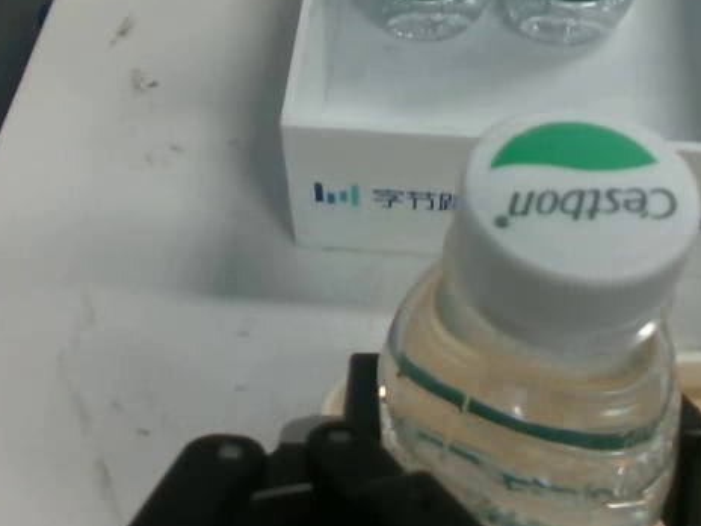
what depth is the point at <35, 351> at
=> 14.4 in
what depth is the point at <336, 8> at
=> 17.0 in
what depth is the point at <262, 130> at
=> 16.6 in
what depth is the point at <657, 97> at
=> 16.6 in
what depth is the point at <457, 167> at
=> 13.0 in
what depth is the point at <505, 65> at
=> 17.1 in
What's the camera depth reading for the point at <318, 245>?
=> 15.2 in
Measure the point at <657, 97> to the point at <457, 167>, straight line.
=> 5.6 in
